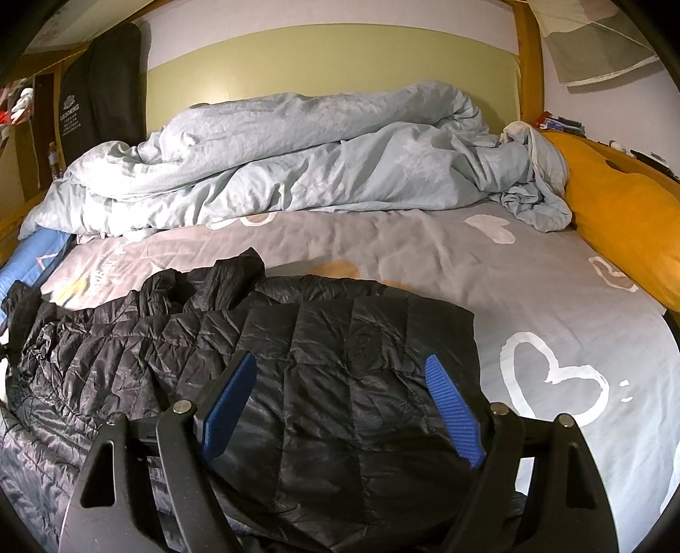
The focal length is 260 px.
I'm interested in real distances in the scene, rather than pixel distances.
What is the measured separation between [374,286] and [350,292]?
26 mm

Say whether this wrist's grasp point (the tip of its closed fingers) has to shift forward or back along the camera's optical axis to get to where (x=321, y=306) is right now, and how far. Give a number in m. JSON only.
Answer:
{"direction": "forward", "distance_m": 0.100}

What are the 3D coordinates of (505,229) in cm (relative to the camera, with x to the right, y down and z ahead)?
(32.4, -10.6, 42.7)

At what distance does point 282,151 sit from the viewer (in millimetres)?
479

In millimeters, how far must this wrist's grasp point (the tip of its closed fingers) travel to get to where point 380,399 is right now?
55

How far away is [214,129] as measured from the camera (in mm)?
459

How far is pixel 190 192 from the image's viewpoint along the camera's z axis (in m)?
0.474

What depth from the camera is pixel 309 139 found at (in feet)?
1.569

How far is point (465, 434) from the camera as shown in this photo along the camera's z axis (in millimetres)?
68

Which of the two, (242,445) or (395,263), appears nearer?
(242,445)

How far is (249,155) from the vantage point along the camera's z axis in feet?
1.515

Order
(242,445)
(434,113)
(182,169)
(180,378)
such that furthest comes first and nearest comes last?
(434,113), (182,169), (180,378), (242,445)

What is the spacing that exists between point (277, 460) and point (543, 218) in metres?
0.648

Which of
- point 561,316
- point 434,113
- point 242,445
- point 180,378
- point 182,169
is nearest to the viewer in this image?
point 242,445

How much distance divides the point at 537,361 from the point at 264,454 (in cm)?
24.4

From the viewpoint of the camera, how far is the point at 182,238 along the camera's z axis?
465 millimetres

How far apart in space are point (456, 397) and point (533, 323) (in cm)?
23.0

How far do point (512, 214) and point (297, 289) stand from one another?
21.17 inches

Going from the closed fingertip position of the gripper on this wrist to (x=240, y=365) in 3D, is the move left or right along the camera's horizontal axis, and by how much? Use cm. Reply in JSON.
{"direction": "left", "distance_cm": 4.1}

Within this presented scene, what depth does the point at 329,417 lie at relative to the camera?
0.497ft

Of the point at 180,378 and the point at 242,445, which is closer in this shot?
the point at 242,445

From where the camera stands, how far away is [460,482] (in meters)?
0.110

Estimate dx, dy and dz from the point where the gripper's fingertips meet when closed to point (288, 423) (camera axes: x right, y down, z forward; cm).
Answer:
(-3.3, 5.3, 1.9)

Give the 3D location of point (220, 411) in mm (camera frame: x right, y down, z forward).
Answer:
(-39, 42, 73)

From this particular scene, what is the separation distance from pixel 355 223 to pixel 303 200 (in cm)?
11.3

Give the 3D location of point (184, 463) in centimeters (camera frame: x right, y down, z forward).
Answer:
(-4.0, 4.7, 4.7)

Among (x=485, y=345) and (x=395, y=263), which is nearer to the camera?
(x=485, y=345)
